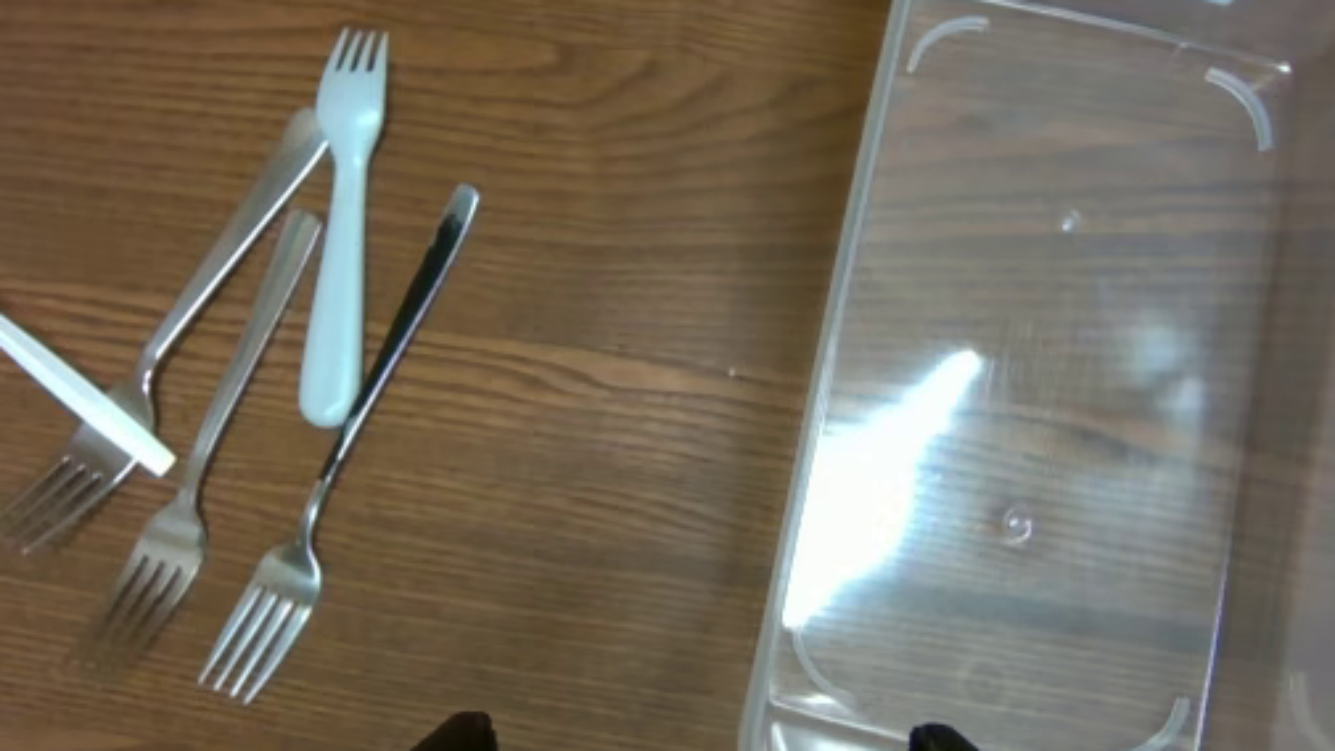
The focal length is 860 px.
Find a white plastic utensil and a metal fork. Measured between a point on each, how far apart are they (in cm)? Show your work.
White plastic utensil: pixel (352, 78), depth: about 32.7 cm
Metal fork: pixel (284, 593), depth: about 30.8 cm
Offset across the image: about 19.5 cm
Depth offset = 32.7 - 30.8 = 1.9 cm
Distance = sqrt(offset across the image^2 + depth offset^2) = sqrt(19.5^2 + 1.9^2) = 19.6 cm
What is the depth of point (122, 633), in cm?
30.5
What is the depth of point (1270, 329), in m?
0.328
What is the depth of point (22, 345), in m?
0.315
